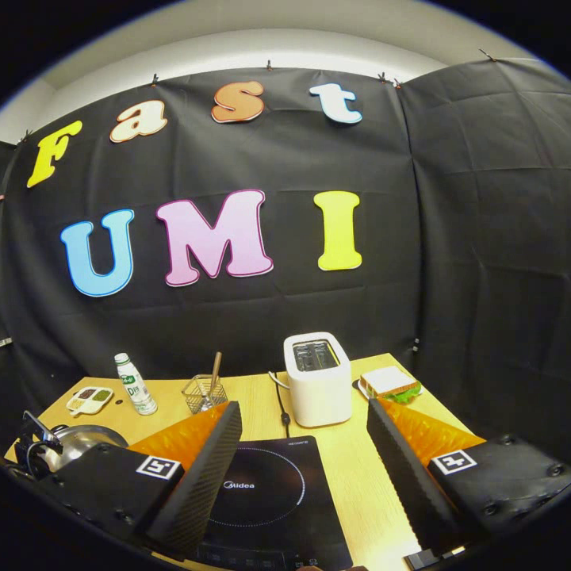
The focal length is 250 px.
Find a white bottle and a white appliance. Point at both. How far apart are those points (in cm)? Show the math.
White bottle: pixel (128, 373), depth ≈ 49.9 cm
White appliance: pixel (319, 369), depth ≈ 45.8 cm
Offset across the image ≈ 47.0 cm
Depth offset = 49.9 - 45.8 = 4.1 cm
Straight-line distance = sqrt(offset across the image^2 + depth offset^2) = sqrt(47.0^2 + 4.1^2) = 47.2 cm
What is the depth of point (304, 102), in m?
0.769
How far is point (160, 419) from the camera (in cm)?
50.9
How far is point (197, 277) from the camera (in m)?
0.809
